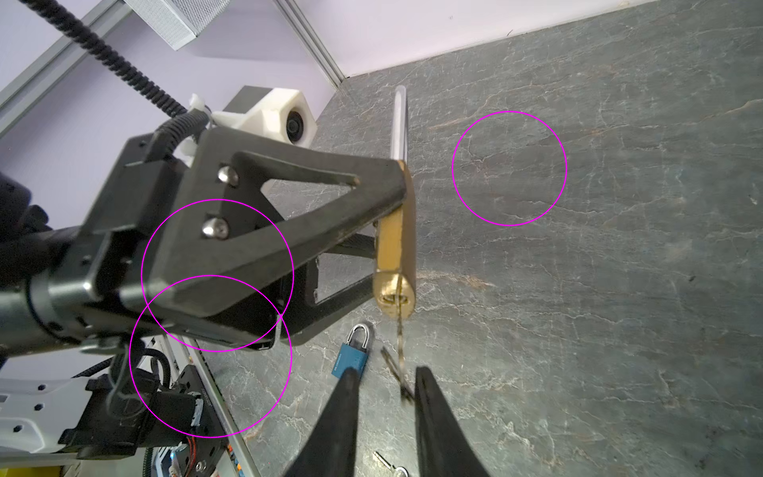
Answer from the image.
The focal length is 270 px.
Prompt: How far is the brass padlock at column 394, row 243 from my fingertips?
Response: 4.7 centimetres

